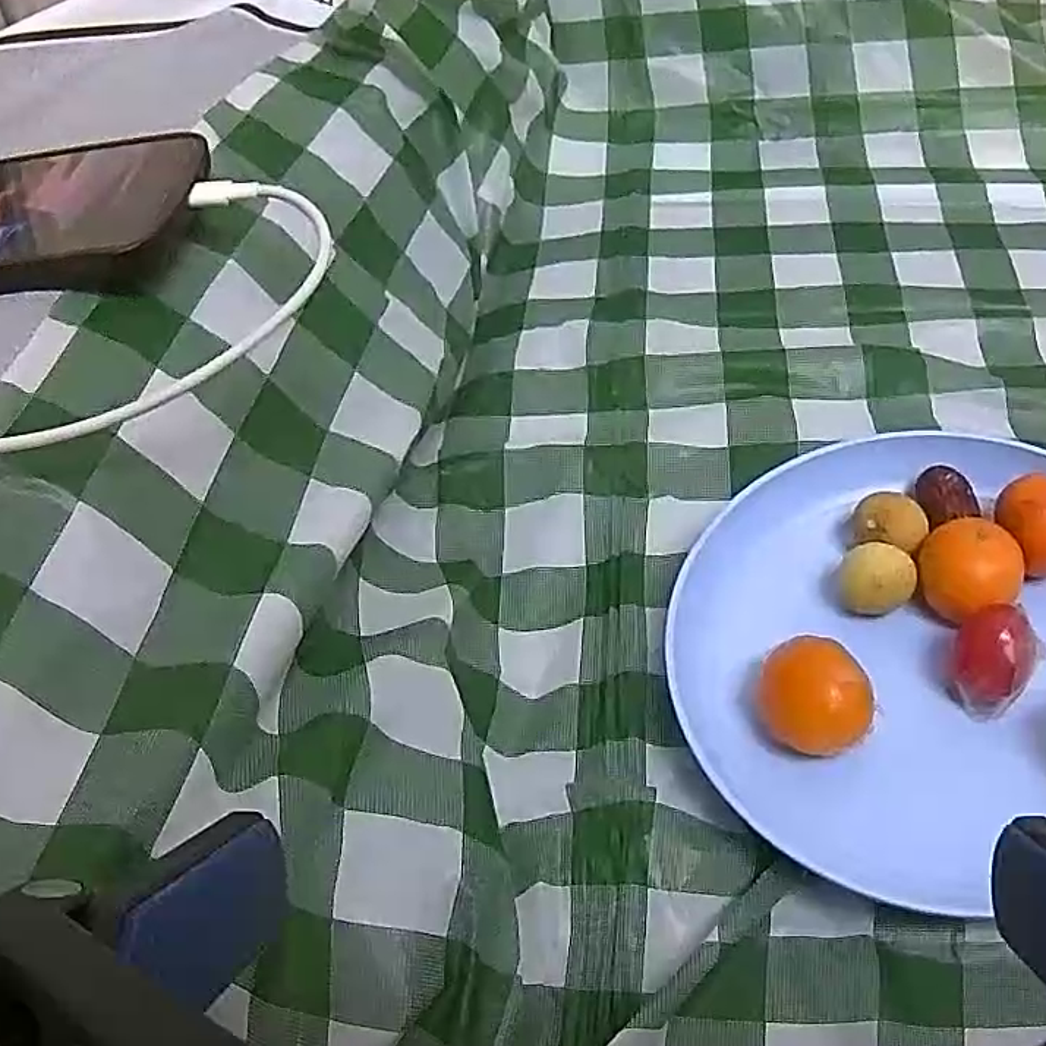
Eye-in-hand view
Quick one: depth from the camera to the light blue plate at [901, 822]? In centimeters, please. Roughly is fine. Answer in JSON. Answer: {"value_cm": 33}
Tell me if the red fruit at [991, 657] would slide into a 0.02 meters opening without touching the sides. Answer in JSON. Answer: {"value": false}
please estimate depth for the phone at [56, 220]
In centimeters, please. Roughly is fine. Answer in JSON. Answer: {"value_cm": 31}
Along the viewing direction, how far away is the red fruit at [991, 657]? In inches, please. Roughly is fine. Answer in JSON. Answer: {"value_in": 13}
